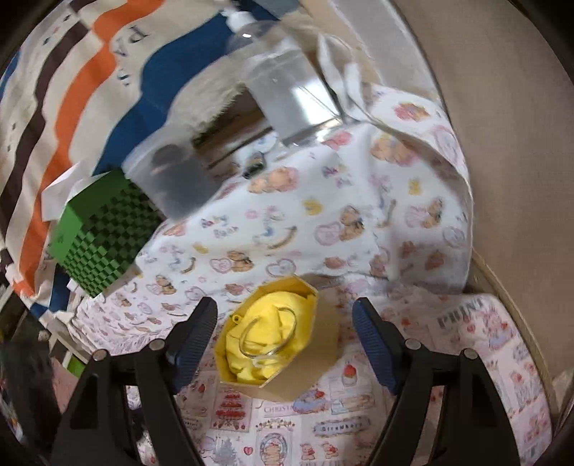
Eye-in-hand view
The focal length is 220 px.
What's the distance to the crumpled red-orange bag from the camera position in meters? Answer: I don't see any crumpled red-orange bag in this image.
Give the pixel coordinates of a green checkered box. Answer: x=100, y=233
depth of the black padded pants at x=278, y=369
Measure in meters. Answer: I can't spot any black padded pants.
Between the surface at x=133, y=110 and the surface at x=329, y=93, how far is it in meters? Answer: approximately 0.267 meters
Locate a translucent plastic container and estimate the distance from the camera (meters). Answer: x=172, y=176, 0.211 meters
